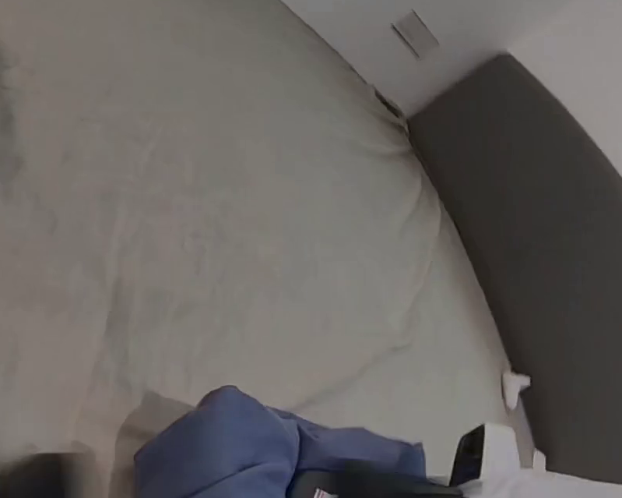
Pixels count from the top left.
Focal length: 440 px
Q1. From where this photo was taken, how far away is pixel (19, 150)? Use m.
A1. Pixel (19, 150) lies at roughly 0.22m from the camera.

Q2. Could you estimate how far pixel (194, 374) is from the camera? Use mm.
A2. Pixel (194, 374) appears at a camera distance of 246mm.

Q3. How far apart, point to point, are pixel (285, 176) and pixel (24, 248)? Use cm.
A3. The actual distance between pixel (285, 176) and pixel (24, 248) is close to 34cm.

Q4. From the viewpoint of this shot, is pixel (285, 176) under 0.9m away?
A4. yes

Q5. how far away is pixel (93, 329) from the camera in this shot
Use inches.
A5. The z-distance from the camera to pixel (93, 329) is 8in.

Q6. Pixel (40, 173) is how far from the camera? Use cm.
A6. Pixel (40, 173) sits 22cm from the camera.

